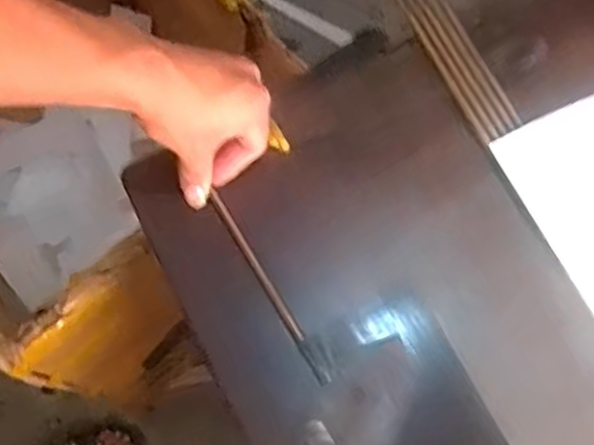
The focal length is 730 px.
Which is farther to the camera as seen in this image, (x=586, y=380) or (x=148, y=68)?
(x=586, y=380)

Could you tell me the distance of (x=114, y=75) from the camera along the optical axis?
1.338 feet

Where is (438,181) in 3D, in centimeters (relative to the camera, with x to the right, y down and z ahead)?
(10.3, -3.0, 53.0)

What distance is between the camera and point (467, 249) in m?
0.511

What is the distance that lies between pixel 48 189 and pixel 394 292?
81.0cm

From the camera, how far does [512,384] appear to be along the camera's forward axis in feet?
1.617

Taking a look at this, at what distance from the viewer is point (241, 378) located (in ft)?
1.684

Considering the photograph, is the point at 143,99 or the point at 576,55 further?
the point at 576,55

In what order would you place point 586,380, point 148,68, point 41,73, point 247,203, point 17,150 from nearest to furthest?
1. point 41,73
2. point 148,68
3. point 586,380
4. point 247,203
5. point 17,150

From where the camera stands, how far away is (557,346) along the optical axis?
1.599ft

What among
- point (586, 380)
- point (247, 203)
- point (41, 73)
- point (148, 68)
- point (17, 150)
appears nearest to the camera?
point (41, 73)

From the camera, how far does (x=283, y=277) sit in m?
0.531

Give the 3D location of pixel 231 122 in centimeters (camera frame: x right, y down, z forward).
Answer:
(-4.2, -6.5, 47.0)

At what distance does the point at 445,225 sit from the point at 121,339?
46.1cm

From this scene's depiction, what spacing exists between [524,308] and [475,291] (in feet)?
0.112

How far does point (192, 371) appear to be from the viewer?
4.237 ft

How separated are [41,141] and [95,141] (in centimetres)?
8.3

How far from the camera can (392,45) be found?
0.568 meters

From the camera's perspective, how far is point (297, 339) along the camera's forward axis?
0.513 metres

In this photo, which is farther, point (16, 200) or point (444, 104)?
point (16, 200)

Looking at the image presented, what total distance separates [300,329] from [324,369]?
34 millimetres

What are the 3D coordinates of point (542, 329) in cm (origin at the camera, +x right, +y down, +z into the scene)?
(16.6, 7.2, 49.0)

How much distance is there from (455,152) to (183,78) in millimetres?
212
